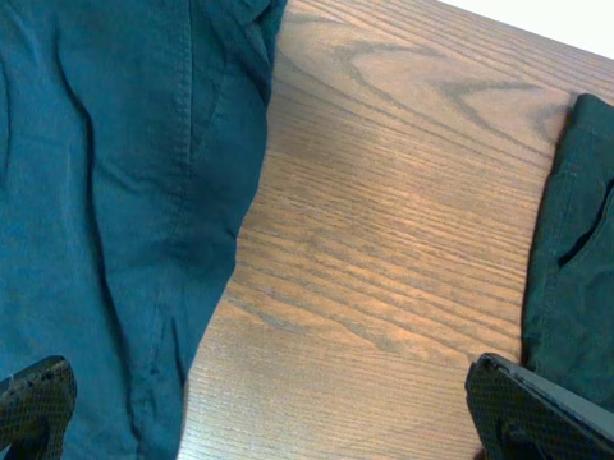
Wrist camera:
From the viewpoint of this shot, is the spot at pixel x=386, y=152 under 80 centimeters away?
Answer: Yes
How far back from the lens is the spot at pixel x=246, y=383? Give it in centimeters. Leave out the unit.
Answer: 29.8
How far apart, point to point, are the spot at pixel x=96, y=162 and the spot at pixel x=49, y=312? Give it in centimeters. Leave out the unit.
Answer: 9.6
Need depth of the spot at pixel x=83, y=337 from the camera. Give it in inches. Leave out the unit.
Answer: 9.4
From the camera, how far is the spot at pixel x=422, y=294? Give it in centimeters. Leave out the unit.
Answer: 35.1
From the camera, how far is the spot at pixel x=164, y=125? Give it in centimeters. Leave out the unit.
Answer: 27.1
